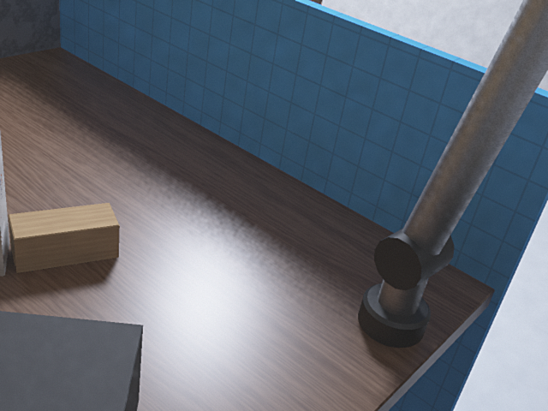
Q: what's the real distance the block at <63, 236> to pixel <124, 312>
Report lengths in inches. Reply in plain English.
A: From the block at <63, 236> to pixel <124, 312> it is 4 inches.
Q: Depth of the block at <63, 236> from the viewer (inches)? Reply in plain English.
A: Along the camera's viewing axis, the block at <63, 236> is 28 inches out.
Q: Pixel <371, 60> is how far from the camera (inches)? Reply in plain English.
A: The distance between the lens and pixel <371, 60> is 33 inches.
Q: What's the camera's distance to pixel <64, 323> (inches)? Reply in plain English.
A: In camera coordinates, pixel <64, 323> has a depth of 21 inches.
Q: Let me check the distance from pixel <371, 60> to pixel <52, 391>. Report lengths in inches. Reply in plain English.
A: Between pixel <371, 60> and pixel <52, 391>, the distance is 22 inches.
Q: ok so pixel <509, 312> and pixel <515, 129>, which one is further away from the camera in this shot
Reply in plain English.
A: Seen from the camera, of pixel <509, 312> and pixel <515, 129> the further one is pixel <509, 312>.
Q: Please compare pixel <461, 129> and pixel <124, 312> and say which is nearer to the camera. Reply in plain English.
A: Looking at pixel <461, 129> and pixel <124, 312>, the camera sits closer to pixel <461, 129>.
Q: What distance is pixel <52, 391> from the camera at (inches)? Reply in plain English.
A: Measured from the camera, pixel <52, 391> is 19 inches away.
